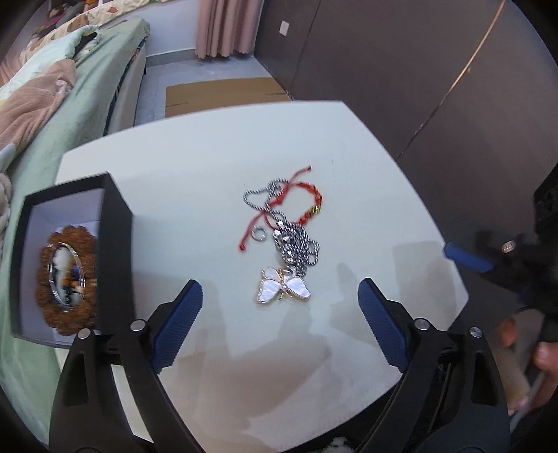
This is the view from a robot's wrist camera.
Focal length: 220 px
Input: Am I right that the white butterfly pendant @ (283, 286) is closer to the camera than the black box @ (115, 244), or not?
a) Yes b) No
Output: b
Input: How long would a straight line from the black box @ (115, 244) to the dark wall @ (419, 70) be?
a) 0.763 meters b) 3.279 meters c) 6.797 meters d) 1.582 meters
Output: a
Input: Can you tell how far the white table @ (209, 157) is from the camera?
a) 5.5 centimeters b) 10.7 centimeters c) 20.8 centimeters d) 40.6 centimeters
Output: c
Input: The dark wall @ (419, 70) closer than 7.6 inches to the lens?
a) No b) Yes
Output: a
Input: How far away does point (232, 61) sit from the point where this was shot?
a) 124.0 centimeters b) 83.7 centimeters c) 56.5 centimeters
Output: a
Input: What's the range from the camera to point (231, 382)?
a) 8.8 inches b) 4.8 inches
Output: b
